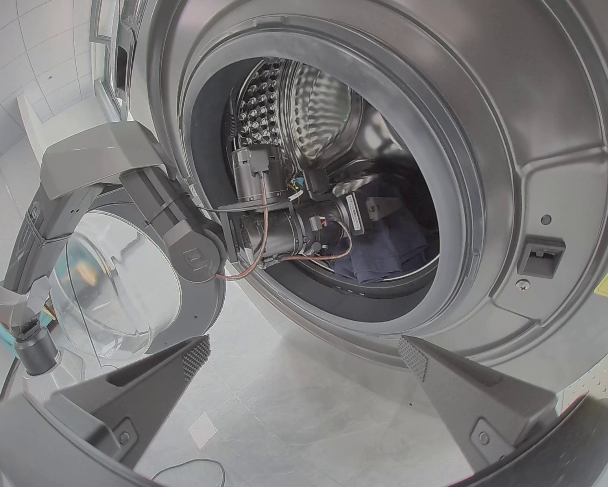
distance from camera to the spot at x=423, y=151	7.6cm.
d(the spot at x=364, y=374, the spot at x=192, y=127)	46.3cm.
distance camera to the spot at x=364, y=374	33.7cm.
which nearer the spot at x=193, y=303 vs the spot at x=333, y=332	The spot at x=333, y=332.
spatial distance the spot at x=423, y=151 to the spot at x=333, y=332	28.9cm.
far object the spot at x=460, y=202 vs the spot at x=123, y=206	The spot at x=123, y=206.
